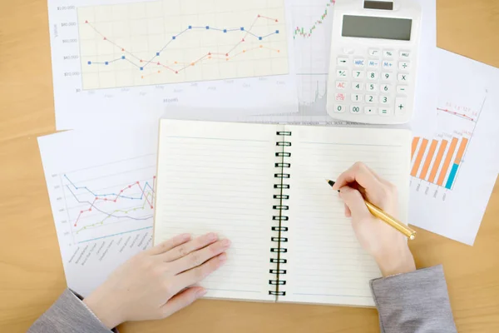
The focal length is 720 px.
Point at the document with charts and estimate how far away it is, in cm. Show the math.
Location: (100, 199)
Edge pixels: (91, 290), (106, 131)
Size in the image = sqrt((106 - 91)**2 + (290 - 131)**2) = 160 px
Actual size ~ 19.7 cm
Depth = focal length * actual size / size in the image = 720 * 19.7 / 160 = 88.7 cm
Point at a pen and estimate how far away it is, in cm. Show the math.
Location: (387, 218)
Edge pixels: (326, 179), (415, 236)
Size in the image = sqrt((415 - 326)**2 + (236 - 179)**2) = 106 px
Actual size ~ 11.6 cm
Depth = focal length * actual size / size in the image = 720 * 11.6 / 106 = 78.8 cm
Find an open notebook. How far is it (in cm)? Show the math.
Location: (274, 205)
Edge pixels: (159, 175), (406, 220)
Size in the image = sqrt((406 - 159)**2 + (220 - 175)**2) = 251 px
Actual size ~ 30.1 cm
Depth = focal length * actual size / size in the image = 720 * 30.1 / 251 = 86.3 cm
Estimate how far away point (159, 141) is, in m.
0.868
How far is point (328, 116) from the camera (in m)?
0.884
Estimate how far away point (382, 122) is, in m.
0.871
